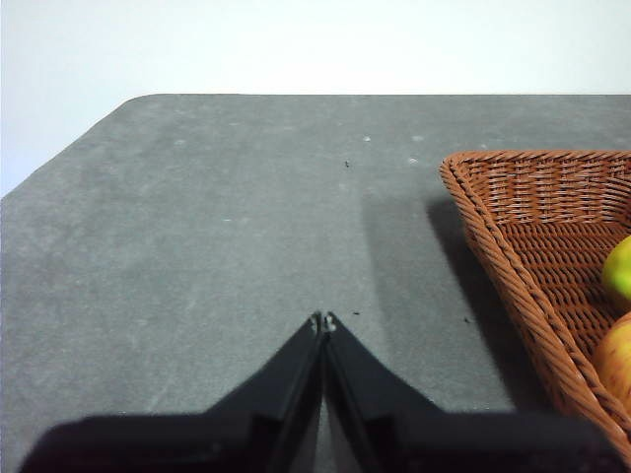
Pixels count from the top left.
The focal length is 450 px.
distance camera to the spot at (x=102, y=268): 34.9 cm
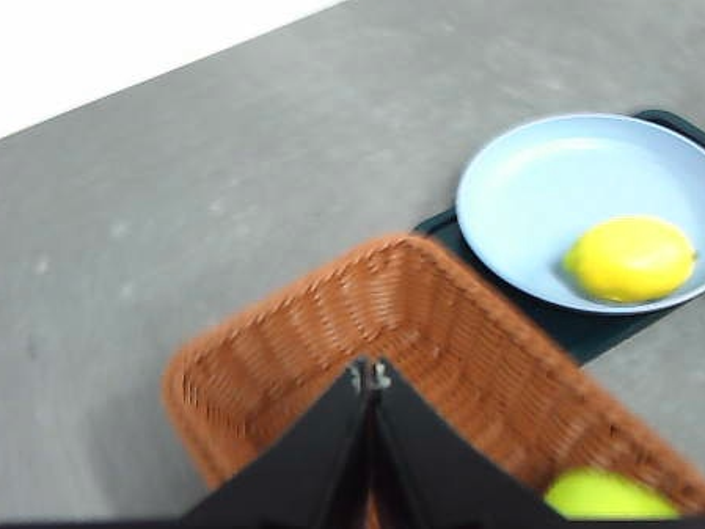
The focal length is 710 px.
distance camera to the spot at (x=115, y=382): 50.6 cm
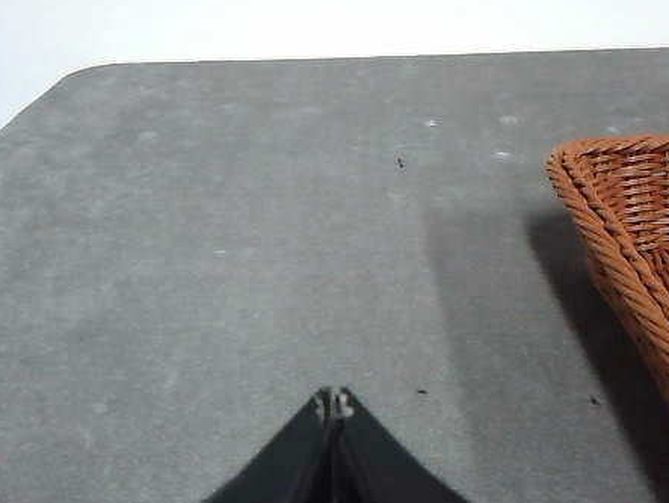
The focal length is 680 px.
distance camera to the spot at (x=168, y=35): 75.7 cm
